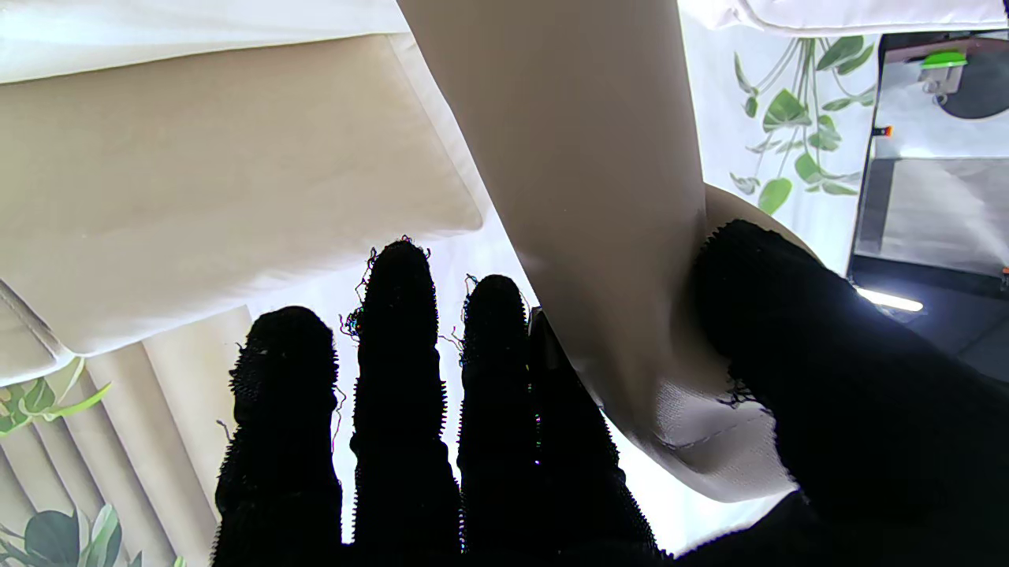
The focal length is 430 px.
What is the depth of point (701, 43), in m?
0.69
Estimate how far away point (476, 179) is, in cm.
48.8
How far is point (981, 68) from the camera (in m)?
2.00
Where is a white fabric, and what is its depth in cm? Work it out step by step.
Pixel: (222, 172)
Opposite edges: (215, 53), (252, 295)
Span in pixels = √((252 - 215)² + (295 - 53)²) = 245 px
Physical span ≈ 21.5 cm
Depth = focal length · physical span / span in pixels = 430 · 21.5 / 245 = 37.7 cm
